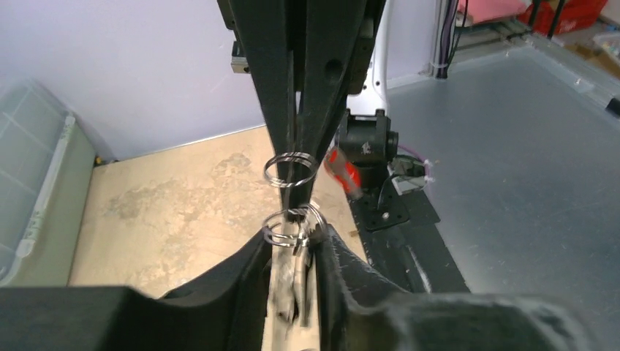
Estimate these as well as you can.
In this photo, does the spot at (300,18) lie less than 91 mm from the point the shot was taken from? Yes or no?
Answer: no
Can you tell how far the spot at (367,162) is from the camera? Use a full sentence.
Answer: In this image, the depth of the spot at (367,162) is roughly 452 mm.
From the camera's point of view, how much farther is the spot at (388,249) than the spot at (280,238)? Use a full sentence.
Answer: The offset in depth of the spot at (388,249) relative to the spot at (280,238) is 334 mm.
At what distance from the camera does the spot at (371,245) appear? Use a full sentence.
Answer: The spot at (371,245) appears at a camera distance of 469 mm.
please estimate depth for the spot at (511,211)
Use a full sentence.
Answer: Measured from the camera, the spot at (511,211) is 468 mm away.
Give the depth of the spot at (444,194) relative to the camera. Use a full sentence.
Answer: The spot at (444,194) has a depth from the camera of 506 mm.
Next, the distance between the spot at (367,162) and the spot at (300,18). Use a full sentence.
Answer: From the spot at (367,162) to the spot at (300,18) it is 347 mm.
